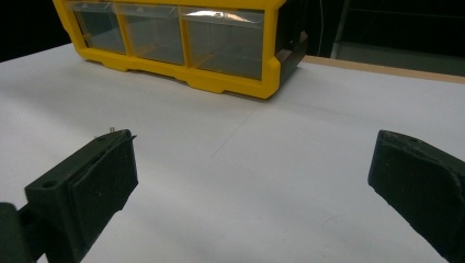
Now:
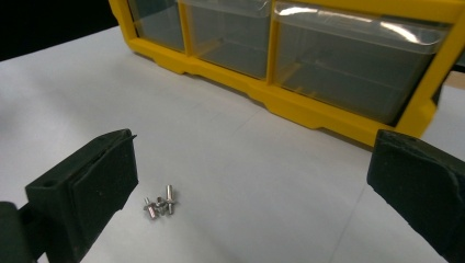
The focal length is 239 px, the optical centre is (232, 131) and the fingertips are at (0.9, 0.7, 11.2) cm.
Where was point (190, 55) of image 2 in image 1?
[131, 55]
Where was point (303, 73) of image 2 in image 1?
[214, 59]
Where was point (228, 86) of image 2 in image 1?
[161, 74]
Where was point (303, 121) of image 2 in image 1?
[213, 88]
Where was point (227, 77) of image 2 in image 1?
[159, 66]
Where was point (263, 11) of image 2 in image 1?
[173, 14]
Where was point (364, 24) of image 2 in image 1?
[230, 15]
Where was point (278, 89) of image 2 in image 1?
[194, 69]
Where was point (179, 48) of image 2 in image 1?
[122, 51]
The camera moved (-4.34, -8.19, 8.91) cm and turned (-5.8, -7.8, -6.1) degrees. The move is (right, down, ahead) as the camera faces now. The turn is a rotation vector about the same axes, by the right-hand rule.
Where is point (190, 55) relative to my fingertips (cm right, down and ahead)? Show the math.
Same point in image 1: (131, 55)
Lens distortion: small
With the camera's turn undone = (131, 55) rotated by (5.8, 7.8, 6.1) degrees = (174, 23)
Parallax in y = 23 - 55 = -32 px
Pixels from centre = 23 - 131 = -108 px
Depth = (focal length * move down - pixels from centre * move ahead) / parallax = (239 * (-8.19) - (-108) * 8.91) / (-32) = (-1957.41 - (-962.28)) / (-32) = -995.13 / (-32) = 31.1 cm
Right of the camera = (x - centre x) * depth / focal length = (190 - 232) * 31.1 / 239 = -5.5 cm
Down from the camera = (y - centre y) * depth / focal length = (55 - 131) * 31.1 / 239 = -9.9 cm
Offset = (right, down, depth) - fingertips = (-5.5, -9.9, 31.1) - (0.9, 0.7, 11.2) = (-6.4, -10.6, 19.9) cm
Would the fingertips close on that exact spot? no
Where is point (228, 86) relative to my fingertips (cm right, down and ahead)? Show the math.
Same point in image 1: (161, 74)
Lens distortion: small
With the camera's turn undone = (161, 74) rotated by (5.8, 7.8, 6.1) degrees = (201, 44)
Parallax in y = 44 - 86 = -42 px
Pixels from centre = 44 - 131 = -87 px
Depth = (focal length * move down - pixels from centre * move ahead) / parallax = (239 * (-8.19) - (-87) * 8.91) / (-42) = (-1957.41 - (-775.17)) / (-42) = -1182.24 / (-42) = 28.1 cm
Right of the camera = (x - centre x) * depth / focal length = (228 - 232) * 28.1 / 239 = -0.5 cm
Down from the camera = (y - centre y) * depth / focal length = (86 - 131) * 28.1 / 239 = -5.3 cm
Offset = (right, down, depth) - fingertips = (-0.5, -5.3, 28.1) - (0.9, 0.7, 11.2) = (-1.4, -6.0, 16.9) cm
Would the fingertips close on that exact spot? no
